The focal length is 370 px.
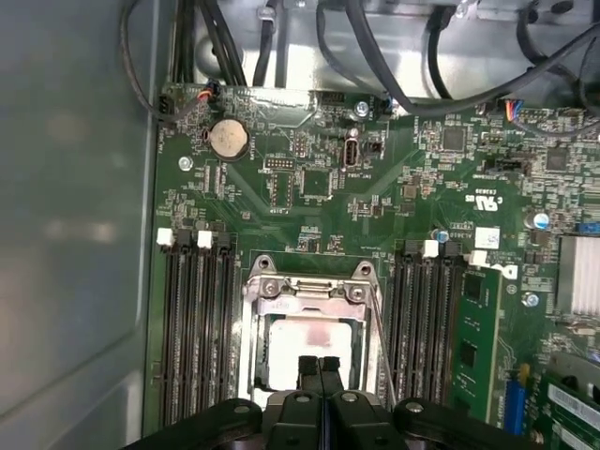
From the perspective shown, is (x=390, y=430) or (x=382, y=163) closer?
(x=390, y=430)

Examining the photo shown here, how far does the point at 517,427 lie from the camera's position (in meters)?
0.20

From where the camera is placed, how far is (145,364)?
0.21 meters

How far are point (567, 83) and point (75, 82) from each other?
24.5 cm

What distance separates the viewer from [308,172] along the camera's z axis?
0.20m

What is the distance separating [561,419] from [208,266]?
0.18 meters

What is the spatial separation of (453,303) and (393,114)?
0.11 meters

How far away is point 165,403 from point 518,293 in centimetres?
20.5

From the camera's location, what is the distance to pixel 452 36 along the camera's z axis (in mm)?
215

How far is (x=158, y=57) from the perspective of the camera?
0.658ft

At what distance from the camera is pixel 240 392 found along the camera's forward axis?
0.668ft

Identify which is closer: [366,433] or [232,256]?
[366,433]

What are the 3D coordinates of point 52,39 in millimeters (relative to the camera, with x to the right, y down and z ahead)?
(-77, -59, 115)

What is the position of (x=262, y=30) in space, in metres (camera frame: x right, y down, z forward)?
(-0.021, -0.117, 0.217)

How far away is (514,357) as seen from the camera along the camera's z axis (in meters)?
0.20

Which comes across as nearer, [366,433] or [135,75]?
[366,433]

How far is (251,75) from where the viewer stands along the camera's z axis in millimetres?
218

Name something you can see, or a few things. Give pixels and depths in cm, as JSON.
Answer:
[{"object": "green card", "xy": [473, 337], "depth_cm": 18.4}, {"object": "cpu cover", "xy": [305, 291], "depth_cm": 19.9}]
